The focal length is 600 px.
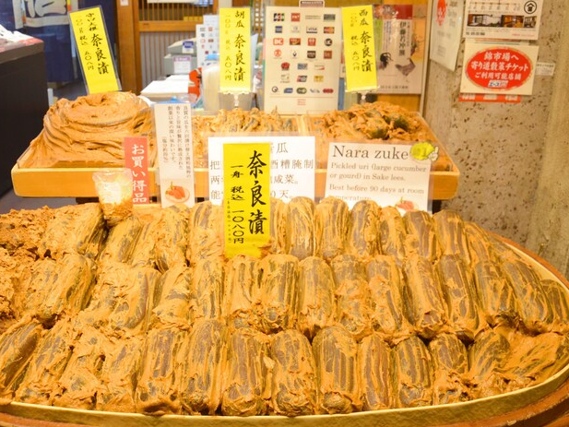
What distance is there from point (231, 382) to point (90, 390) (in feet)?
1.11

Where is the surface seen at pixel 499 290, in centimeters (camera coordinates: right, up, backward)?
(60, -22, -173)

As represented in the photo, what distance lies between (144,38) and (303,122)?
658 centimetres

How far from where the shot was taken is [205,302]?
5.52 ft

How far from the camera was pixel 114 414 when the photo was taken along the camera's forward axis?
53.2 inches

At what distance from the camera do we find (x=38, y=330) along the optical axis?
1576mm

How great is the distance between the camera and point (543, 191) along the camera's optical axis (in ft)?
9.50

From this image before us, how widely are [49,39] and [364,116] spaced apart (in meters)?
6.65

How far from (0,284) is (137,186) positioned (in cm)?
73

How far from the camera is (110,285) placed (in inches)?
68.0

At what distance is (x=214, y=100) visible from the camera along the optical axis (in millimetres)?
4365

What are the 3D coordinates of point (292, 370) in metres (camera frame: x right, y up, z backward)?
(0.02, -0.38, -1.46)

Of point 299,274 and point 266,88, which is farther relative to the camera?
point 266,88

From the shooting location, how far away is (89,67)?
2.75 meters

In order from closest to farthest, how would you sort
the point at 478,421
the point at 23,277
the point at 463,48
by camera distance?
the point at 478,421, the point at 23,277, the point at 463,48

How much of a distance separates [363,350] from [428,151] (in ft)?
3.08

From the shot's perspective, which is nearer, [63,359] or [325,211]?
[63,359]

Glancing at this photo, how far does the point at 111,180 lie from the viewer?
2045 mm

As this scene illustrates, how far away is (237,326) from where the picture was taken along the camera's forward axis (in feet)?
5.32

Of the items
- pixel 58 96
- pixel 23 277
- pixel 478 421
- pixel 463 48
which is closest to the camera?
pixel 478 421

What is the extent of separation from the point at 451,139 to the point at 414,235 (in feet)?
3.77

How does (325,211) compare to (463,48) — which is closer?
(325,211)

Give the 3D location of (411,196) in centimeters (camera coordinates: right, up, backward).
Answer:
(47, 6, -226)
